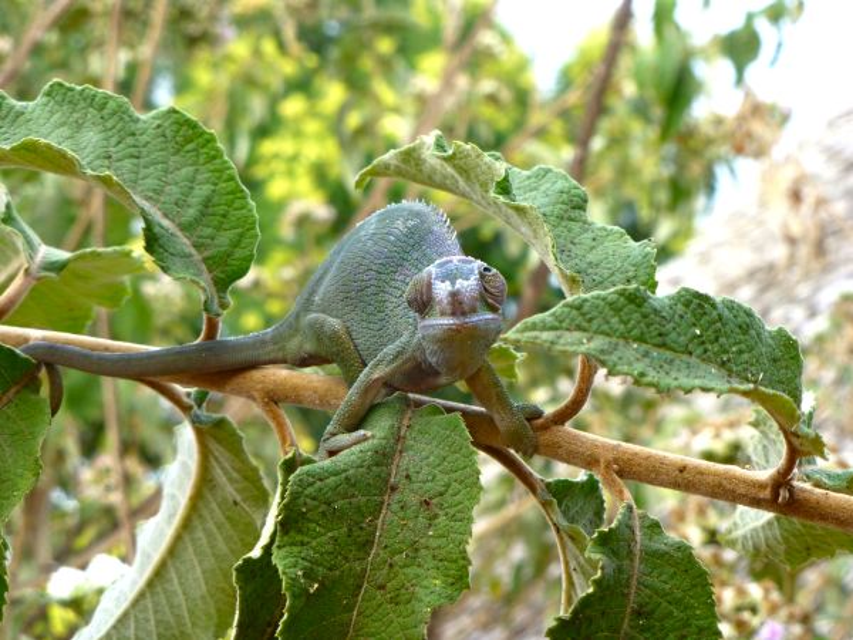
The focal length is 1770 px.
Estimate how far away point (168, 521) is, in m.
0.494
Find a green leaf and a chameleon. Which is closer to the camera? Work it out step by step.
Green leaf: at (526, 209), depth ≈ 39.8 cm
Chameleon: at (363, 326), depth ≈ 44.2 cm
Compare the depths: 39.8 < 44.2
Closer to the camera: green leaf
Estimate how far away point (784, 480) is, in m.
0.396
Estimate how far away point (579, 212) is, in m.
0.429
